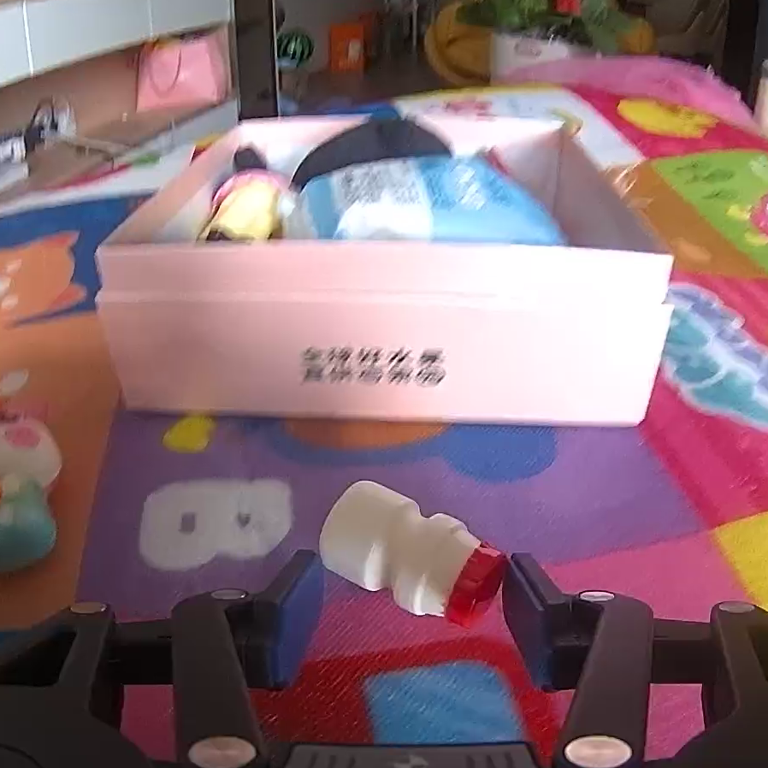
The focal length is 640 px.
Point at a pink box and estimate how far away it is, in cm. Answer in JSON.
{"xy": [398, 330], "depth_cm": 20.8}
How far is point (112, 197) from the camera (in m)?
0.438
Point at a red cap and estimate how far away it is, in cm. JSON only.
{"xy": [479, 581], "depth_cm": 12.4}
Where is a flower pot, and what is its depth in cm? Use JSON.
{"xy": [512, 52], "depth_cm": 113.1}
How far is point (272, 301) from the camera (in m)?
0.203
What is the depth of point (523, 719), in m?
0.143
